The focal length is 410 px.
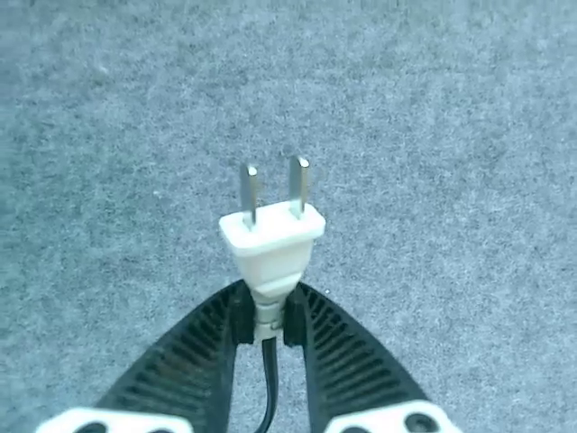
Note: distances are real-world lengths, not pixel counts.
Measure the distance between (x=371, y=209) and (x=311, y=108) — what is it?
65 millimetres

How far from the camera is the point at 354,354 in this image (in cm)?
9.4

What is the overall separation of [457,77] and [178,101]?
0.160 m

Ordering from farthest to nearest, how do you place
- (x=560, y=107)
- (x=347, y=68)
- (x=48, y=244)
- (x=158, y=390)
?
1. (x=560, y=107)
2. (x=347, y=68)
3. (x=48, y=244)
4. (x=158, y=390)

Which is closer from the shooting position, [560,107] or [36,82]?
[36,82]

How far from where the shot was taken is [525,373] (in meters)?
0.242

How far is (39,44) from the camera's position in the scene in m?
0.200

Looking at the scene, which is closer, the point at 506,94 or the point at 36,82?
the point at 36,82

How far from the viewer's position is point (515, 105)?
0.246 metres

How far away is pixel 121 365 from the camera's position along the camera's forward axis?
0.203m

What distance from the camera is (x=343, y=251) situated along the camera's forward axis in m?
0.225

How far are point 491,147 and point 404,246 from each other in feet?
0.263

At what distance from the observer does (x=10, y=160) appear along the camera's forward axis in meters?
0.196

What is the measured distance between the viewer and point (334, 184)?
225mm

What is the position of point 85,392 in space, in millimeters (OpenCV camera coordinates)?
(-105, 86, 200)

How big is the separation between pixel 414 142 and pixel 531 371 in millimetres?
153

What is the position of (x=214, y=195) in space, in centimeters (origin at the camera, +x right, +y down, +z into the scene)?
(-4.4, -1.1, 21.2)

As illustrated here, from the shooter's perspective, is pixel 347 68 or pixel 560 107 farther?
pixel 560 107

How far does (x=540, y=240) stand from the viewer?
0.246m

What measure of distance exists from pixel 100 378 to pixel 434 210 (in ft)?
0.648

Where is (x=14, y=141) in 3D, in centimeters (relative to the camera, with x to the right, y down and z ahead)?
(-13.7, -3.7, 19.7)

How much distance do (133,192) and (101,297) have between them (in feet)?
0.177

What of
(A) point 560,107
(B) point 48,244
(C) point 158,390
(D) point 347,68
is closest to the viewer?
(C) point 158,390
